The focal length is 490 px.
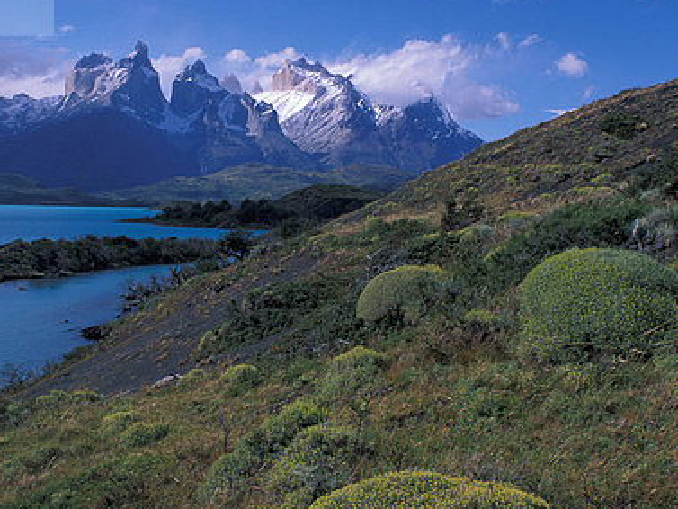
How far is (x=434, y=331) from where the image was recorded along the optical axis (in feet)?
27.5

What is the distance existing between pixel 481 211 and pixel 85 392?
1752cm

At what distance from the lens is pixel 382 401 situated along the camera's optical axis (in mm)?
6603

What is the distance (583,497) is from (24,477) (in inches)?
341

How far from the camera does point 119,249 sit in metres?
76.9

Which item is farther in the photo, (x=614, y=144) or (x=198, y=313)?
(x=614, y=144)

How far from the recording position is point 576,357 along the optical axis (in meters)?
6.26

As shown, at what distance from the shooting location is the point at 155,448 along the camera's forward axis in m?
7.49

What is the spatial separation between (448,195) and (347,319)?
23.9 metres

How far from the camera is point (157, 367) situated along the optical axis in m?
17.6

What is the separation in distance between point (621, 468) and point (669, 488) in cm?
36

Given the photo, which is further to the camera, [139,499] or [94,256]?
[94,256]

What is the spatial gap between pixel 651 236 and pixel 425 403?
19.4 feet

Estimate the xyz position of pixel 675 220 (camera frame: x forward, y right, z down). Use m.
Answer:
(9.16, 6.10, -0.61)

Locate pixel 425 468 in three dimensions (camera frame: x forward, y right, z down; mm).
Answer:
(4586, 800, 2000)

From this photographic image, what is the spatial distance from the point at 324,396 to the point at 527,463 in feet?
11.9

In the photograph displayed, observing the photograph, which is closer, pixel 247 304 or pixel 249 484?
pixel 249 484

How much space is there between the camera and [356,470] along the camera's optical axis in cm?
494

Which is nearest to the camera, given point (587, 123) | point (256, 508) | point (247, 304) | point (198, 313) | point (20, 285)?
point (256, 508)

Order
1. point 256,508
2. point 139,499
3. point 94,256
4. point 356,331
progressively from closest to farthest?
point 256,508 < point 139,499 < point 356,331 < point 94,256

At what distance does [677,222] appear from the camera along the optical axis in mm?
9131

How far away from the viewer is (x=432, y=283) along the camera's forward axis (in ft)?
34.4

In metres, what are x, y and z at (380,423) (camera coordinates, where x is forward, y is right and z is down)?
(6.01, 0.50, 2.08)
